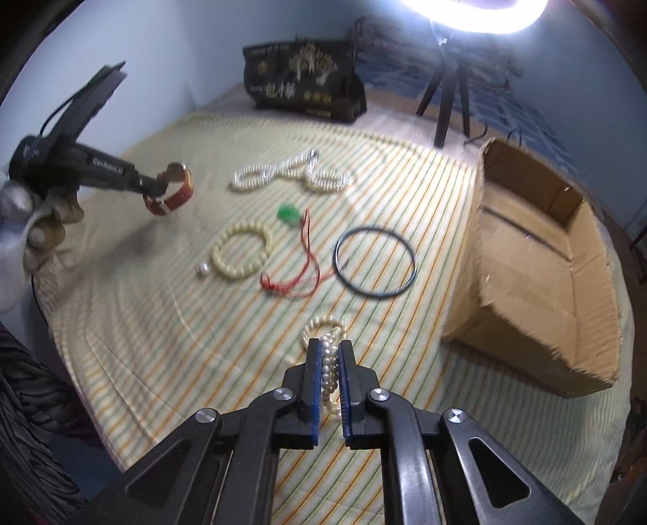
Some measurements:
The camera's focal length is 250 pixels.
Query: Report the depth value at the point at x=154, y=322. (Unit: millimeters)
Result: 182 mm
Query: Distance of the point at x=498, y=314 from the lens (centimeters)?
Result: 10.6 cm
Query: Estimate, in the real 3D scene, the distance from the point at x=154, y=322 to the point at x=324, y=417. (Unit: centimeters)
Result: 16.4 cm
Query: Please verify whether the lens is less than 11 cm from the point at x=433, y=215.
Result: no
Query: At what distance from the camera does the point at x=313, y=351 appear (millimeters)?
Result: 108 mm
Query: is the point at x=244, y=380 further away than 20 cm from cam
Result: no
